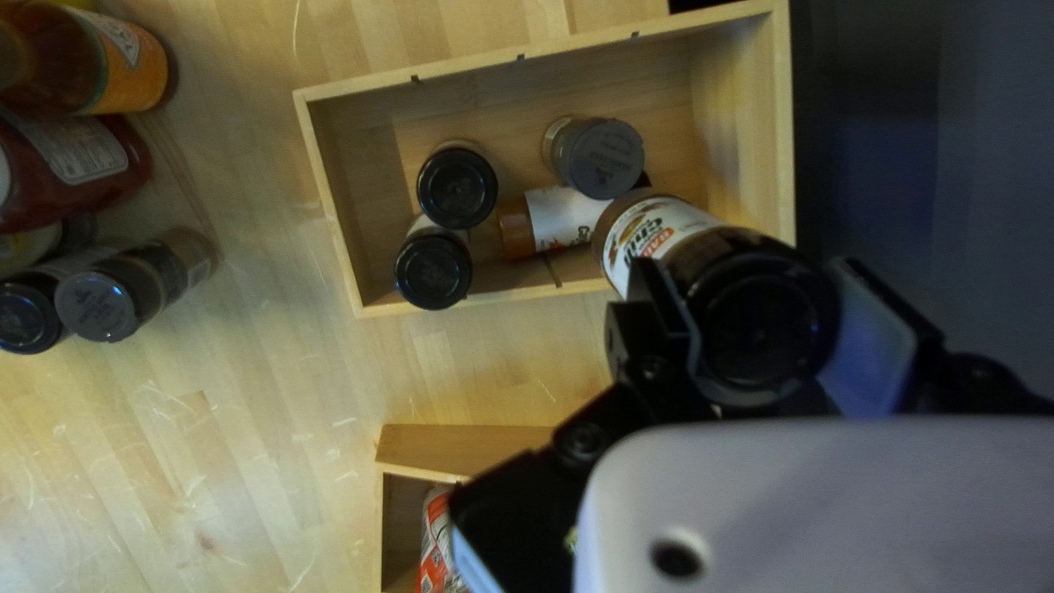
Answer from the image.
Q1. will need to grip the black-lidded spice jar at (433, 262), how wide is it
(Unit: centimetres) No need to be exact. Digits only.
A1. 4

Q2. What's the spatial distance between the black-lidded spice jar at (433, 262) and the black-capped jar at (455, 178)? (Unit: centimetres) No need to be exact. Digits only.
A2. 5

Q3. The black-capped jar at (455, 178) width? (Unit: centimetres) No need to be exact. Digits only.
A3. 4

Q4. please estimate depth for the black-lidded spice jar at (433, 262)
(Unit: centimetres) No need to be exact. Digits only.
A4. 32

